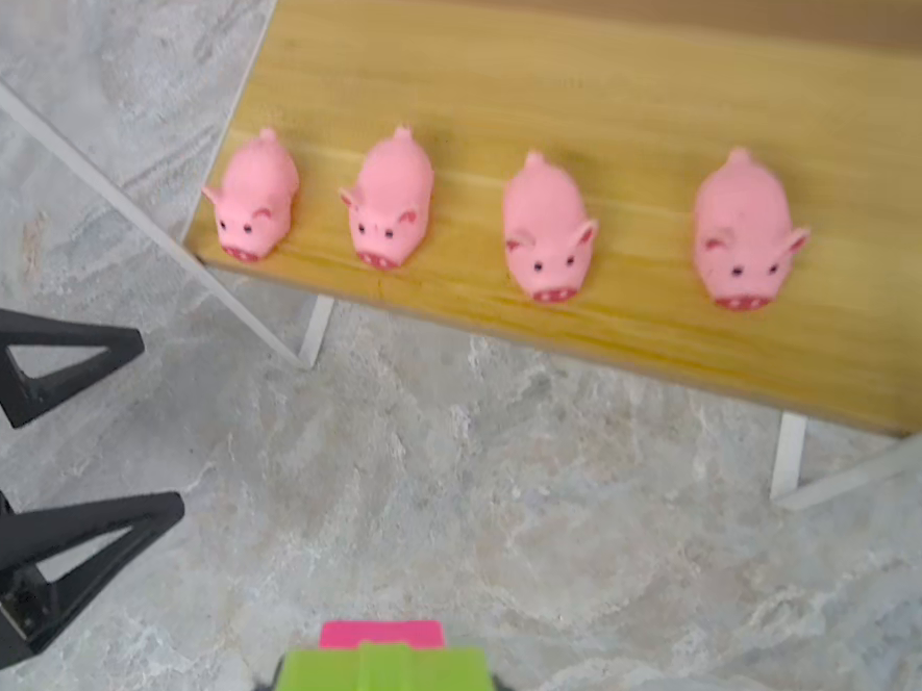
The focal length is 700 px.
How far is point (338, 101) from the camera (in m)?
0.315
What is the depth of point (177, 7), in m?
0.578
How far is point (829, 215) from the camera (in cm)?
25.5
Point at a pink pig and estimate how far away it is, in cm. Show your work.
Pixel: (743, 253)
Edges: (697, 194), (786, 277)
Size in the image = sqrt((786 - 697)^2 + (277 - 194)^2) = 122 px
Physical size: about 3.9 cm
Distance = focal length * physical size / size in the image = 700 * 3.9 / 122 = 22.4 cm
